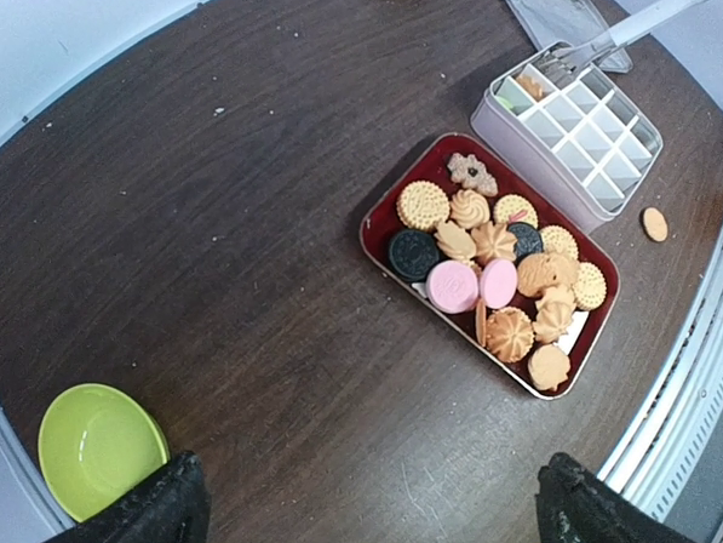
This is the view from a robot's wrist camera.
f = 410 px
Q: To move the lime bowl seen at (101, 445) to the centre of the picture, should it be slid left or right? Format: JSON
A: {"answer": "right"}
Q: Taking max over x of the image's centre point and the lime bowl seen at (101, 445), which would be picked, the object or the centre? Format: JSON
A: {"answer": "the centre"}
